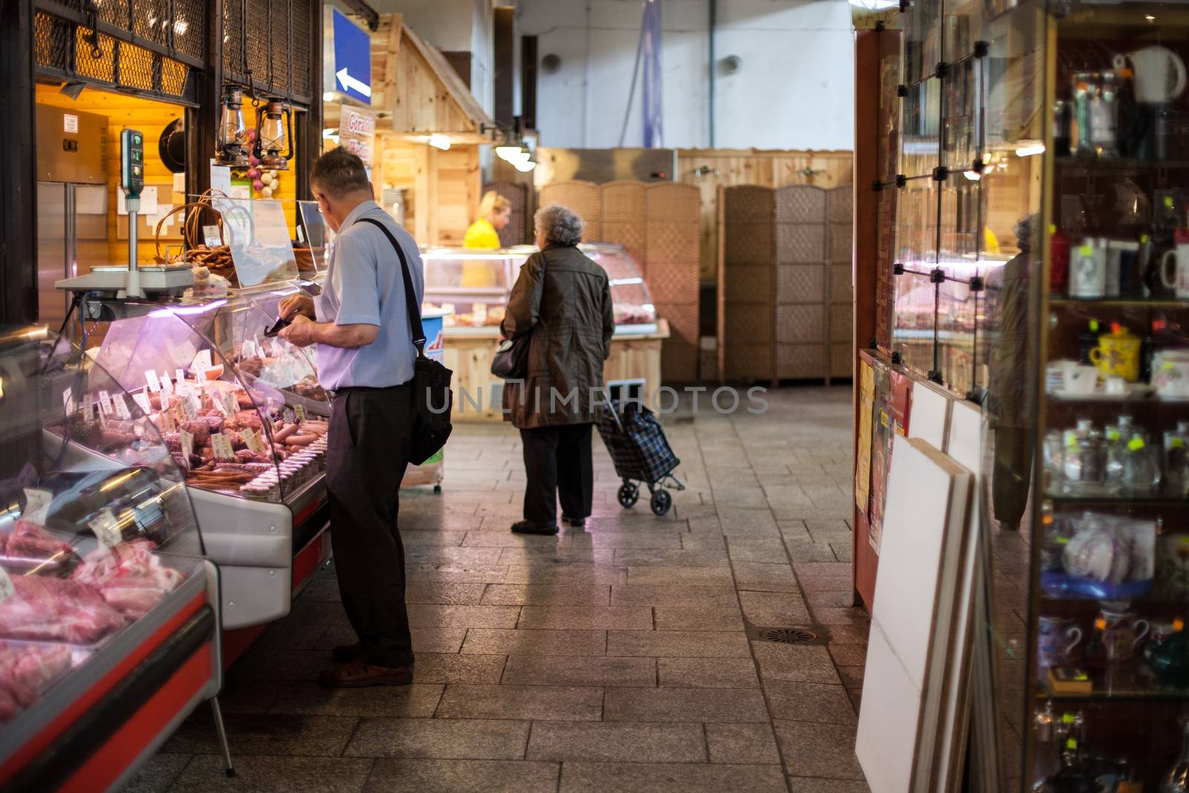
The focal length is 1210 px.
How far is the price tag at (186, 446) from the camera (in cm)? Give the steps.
Opposite edges: (183, 427), (186, 470)
Physical size ≈ 15.4 cm
Size in the image = √((186 − 183)² + (470 − 427)²) = 43 px
Depth = focal length × physical size ÷ size in the image = 1210 × 15.4 ÷ 43 = 433.3 cm
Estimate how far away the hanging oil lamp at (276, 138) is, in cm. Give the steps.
Opposite edges: (274, 99), (274, 169)
Physical size ≈ 36.9 cm
Size in the image = 169 − 99 = 70 px
Depth = focal length × physical size ÷ size in the image = 1210 × 36.9 ÷ 70 = 637.8 cm
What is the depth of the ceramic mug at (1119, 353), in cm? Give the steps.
Opposite edges: (1115, 322), (1115, 378)
Physical size ≈ 13.3 cm
Size in the image = 378 − 322 = 56 px
Depth = focal length × physical size ÷ size in the image = 1210 × 13.3 ÷ 56 = 287.4 cm
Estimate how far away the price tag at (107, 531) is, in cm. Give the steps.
Opposite edges: (99, 513), (114, 546)
Physical size ≈ 10.1 cm
Size in the image = √((114 − 99)² + (546 − 513)²) = 36 px
Depth = focal length × physical size ÷ size in the image = 1210 × 10.1 ÷ 36 = 339.5 cm
